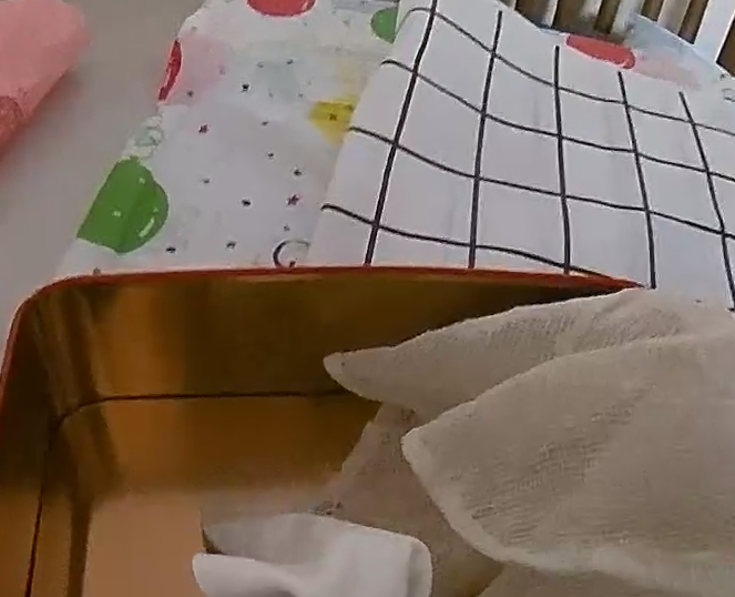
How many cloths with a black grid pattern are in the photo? One
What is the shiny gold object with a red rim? It is an open metal tin or box.
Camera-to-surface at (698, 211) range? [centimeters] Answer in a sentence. The surface at (698, 211) has a depth from the camera of 36.5 cm.
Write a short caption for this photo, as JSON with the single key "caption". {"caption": "Pale cloth draped into an open container, with patterned fabrics behind it"}
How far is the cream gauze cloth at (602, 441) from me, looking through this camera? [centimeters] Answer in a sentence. Seen from the camera, the cream gauze cloth at (602, 441) lies at a depth of 17.5 cm.
